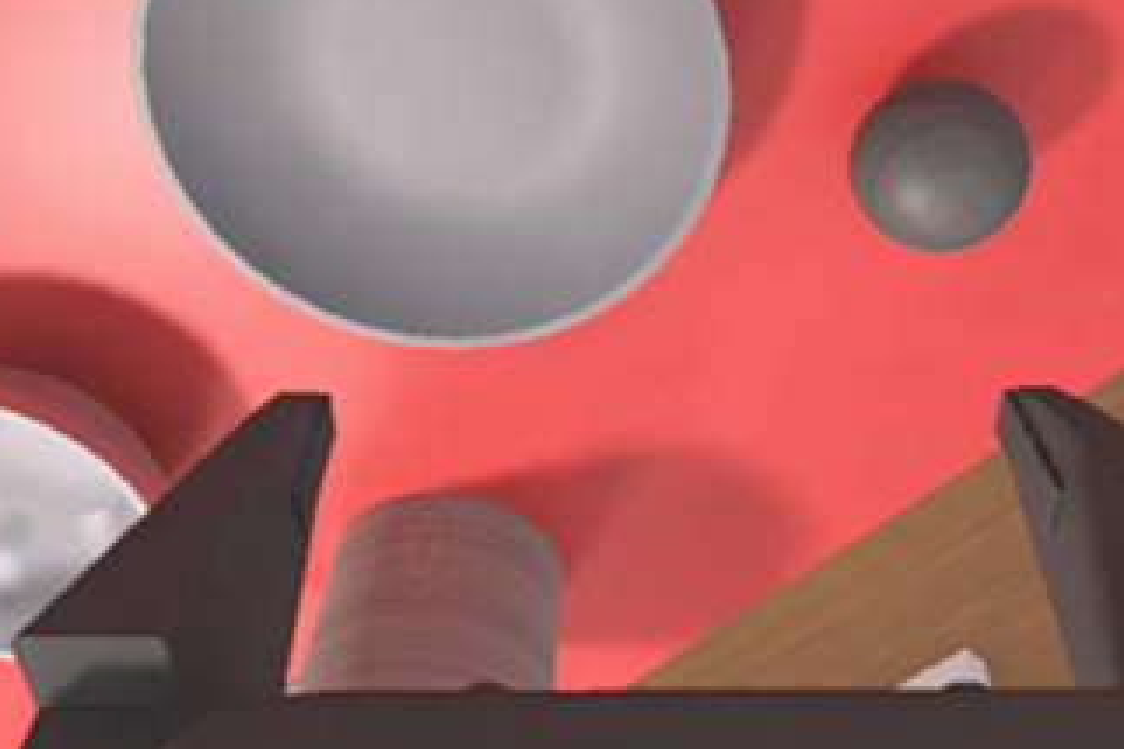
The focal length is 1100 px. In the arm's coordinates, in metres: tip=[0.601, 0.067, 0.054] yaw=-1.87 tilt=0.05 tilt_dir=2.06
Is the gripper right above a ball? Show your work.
Ball: pixel (940, 166)
Where the gripper would land: (644, 24)
Gap right in the image: about 0.061 m
Gap up in the image: about -0.022 m
Image right, in the arm's axes = (cos(yaw), sin(yaw)) = (cos(-1.87), sin(-1.87)) = (-0.295, -0.956)
Image up, in the arm's axes = (-sin(yaw), cos(yaw)) = (0.956, -0.295)
Move = gap right * image right + gap up * image up = 0.061 * (-0.295, -0.956) + (-0.022) * (0.956, -0.295) = (-0.039, -0.052) m
New position = tip + move = (0.601, 0.067) + (-0.039, -0.052) = (0.562, 0.015) m
Length of the move = sqrt((-0.039)^2 + (-0.052)^2) = 0.065 m
Lined up (within 0.02 m)? 0.065 >= 0.02, so no
